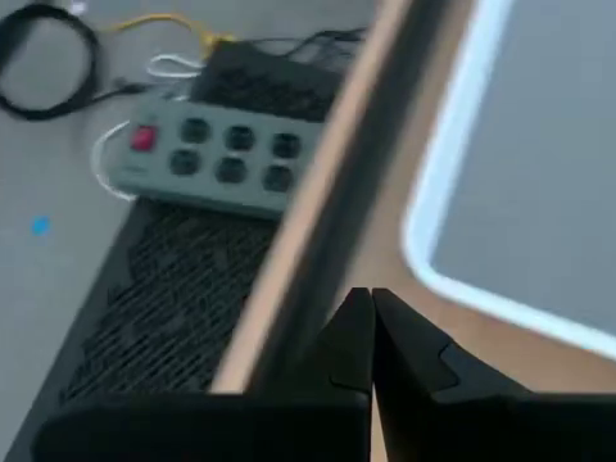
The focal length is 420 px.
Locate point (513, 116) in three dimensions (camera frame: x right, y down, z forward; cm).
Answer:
(9.3, -5.2, 18.2)

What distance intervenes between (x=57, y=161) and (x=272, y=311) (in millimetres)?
1194

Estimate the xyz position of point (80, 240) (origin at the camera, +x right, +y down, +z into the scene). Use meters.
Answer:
(-0.568, 0.024, 1.081)

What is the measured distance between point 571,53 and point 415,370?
0.644 ft

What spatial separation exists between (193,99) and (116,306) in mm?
228

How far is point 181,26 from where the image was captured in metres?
1.201

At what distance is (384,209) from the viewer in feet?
0.570

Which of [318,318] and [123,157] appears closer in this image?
[318,318]

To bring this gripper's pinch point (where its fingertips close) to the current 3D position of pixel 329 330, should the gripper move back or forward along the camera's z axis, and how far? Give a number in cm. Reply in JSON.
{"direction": "back", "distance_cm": 3.0}

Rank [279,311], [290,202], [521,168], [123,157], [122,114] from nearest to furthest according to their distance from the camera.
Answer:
[279,311] < [521,168] < [290,202] < [123,157] < [122,114]

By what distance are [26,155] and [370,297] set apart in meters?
1.307

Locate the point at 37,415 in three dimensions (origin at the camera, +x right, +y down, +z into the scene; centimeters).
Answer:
(-24.8, 17.0, 39.8)

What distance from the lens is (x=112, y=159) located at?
1125 millimetres

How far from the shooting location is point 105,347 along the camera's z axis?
40.4 cm

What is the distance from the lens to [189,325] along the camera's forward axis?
0.404 meters

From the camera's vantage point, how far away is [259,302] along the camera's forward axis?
0.159 meters

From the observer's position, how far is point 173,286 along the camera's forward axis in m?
0.414

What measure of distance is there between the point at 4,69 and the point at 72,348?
3.556 ft

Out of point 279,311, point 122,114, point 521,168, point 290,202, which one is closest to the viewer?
point 279,311

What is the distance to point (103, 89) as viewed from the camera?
1161 mm

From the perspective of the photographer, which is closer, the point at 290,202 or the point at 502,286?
the point at 502,286

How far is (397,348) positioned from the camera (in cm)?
7.4

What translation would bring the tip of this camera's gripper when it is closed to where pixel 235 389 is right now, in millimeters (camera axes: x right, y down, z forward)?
(-43, 35, 39)

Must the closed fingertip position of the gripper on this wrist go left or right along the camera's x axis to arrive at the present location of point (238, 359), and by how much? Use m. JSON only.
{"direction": "left", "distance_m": 0.043}

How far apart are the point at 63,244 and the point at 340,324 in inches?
46.26

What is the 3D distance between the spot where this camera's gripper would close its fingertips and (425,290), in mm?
65

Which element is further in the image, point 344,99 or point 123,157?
point 123,157
